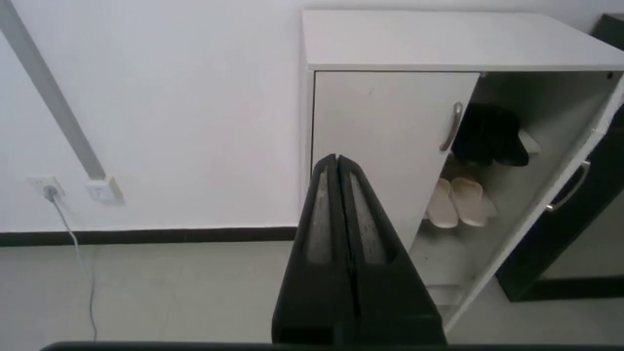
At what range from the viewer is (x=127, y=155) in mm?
967

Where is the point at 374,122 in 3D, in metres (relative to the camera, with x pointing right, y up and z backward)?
(0.115, 0.102, -0.569)

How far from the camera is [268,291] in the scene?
1.133 metres

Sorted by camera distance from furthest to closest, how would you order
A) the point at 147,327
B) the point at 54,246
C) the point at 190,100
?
the point at 54,246 > the point at 147,327 > the point at 190,100

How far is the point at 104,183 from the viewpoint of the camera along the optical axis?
39.46 inches

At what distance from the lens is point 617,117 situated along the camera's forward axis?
0.744 m

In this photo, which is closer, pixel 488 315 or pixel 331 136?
pixel 331 136

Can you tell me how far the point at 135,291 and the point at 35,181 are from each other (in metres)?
0.479

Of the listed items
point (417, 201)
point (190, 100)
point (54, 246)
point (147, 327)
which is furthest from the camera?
point (54, 246)

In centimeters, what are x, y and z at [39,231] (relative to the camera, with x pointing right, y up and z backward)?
(-101.2, -19.6, -117.8)

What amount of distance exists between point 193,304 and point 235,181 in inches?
17.72

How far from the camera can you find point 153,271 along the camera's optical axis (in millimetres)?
1164

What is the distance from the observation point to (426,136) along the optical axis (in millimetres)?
602

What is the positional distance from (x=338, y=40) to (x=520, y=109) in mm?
560

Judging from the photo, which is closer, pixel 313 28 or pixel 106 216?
pixel 313 28

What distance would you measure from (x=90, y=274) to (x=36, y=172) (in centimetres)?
40.5

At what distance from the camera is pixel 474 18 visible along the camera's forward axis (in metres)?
0.711

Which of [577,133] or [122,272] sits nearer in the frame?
[577,133]

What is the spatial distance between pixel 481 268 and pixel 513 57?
0.690 metres

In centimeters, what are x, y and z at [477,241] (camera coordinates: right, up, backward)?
(54.4, -20.2, -102.8)

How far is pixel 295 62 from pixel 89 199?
0.856 meters

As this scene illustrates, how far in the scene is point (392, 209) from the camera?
73.6cm

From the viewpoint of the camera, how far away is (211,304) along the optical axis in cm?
109.1
